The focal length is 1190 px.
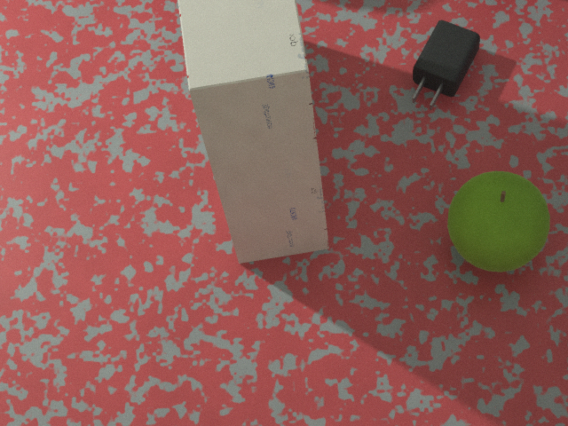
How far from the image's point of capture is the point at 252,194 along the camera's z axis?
2.227ft

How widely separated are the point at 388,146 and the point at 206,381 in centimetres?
19.8

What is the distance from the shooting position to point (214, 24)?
58.9 centimetres

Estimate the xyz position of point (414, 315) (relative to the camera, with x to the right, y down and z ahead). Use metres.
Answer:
(0.081, 0.064, 0.736)

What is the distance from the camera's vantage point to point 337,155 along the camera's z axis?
790mm

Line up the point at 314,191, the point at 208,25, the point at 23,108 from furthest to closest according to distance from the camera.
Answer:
the point at 23,108
the point at 314,191
the point at 208,25

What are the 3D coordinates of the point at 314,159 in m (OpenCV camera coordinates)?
(0.017, -0.029, 0.652)

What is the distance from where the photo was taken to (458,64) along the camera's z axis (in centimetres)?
78.8

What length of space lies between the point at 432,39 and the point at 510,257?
17.4cm

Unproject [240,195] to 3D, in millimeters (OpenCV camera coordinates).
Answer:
(-25, -10, 678)

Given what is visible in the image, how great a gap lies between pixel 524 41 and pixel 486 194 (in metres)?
0.161

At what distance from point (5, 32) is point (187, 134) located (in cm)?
16.3

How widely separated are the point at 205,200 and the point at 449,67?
18.4 centimetres

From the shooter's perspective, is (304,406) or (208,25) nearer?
(208,25)

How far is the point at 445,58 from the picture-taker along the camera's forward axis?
79.1 cm

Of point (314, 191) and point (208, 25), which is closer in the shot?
point (208, 25)

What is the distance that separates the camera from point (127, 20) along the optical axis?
2.795ft

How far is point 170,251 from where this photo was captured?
0.769 metres

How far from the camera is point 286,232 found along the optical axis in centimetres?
72.9

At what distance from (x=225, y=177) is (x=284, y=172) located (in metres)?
0.033

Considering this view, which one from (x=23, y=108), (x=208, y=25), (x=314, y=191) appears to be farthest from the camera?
(x=23, y=108)

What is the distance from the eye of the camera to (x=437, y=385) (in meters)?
0.715
